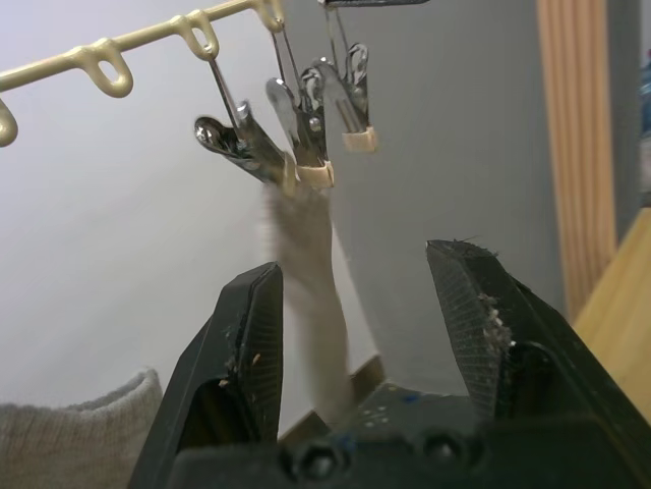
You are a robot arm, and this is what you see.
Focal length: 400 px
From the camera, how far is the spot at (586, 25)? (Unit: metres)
roughly 0.300 metres
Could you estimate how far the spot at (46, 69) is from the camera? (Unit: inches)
roughly 5.8 inches
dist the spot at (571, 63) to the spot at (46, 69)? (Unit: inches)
roughly 13.8 inches
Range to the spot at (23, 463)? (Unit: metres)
roughly 0.130 metres
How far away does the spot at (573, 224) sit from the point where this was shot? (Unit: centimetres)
roughly 37.6 centimetres
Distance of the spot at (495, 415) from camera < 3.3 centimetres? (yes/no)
no
